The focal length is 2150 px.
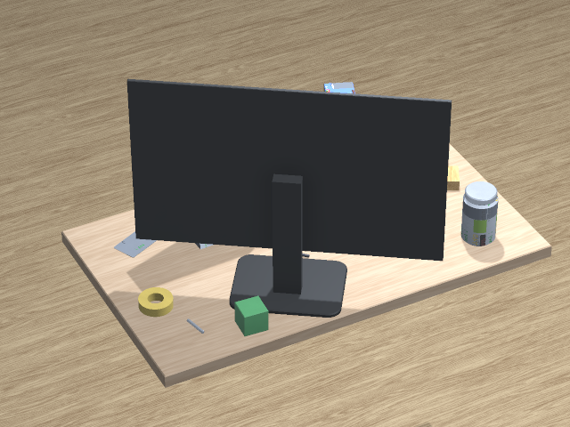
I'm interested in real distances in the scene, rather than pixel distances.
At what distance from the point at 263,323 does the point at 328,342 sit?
1.333 m

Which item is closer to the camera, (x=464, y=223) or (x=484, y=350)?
(x=464, y=223)

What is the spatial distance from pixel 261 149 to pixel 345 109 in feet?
0.613

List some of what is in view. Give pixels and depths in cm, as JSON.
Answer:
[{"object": "block", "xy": [251, 316], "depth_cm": 409.9}, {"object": "monitor", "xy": [289, 181], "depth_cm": 405.3}]

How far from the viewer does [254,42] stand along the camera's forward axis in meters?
6.555

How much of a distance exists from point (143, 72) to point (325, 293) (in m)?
2.340

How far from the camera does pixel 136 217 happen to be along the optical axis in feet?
13.701

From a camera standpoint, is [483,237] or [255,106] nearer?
[255,106]

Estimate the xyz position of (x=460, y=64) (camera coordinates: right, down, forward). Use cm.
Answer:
(52.8, -44.8, 645.4)

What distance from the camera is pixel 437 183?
404.0 centimetres

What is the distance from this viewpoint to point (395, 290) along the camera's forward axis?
4.234 metres

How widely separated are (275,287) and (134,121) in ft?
1.466

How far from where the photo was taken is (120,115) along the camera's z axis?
6247 millimetres

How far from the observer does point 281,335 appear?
162.45 inches

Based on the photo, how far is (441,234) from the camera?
411.2 cm

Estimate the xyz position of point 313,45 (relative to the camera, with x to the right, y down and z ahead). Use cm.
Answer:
(8.8, -51.0, 653.8)

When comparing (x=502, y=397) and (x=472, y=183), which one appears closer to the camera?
(x=472, y=183)

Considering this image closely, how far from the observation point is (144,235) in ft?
13.781
